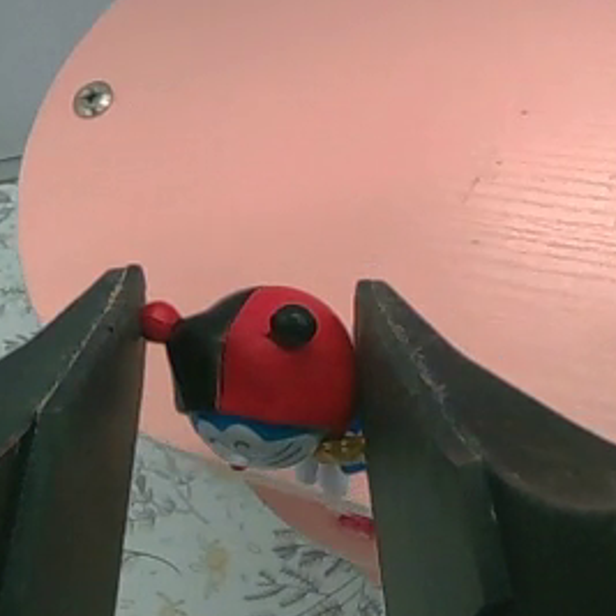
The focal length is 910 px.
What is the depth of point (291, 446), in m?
0.135
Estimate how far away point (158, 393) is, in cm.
21.6
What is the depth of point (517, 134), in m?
0.223
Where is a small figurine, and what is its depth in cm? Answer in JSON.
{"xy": [264, 370], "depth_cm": 13.1}
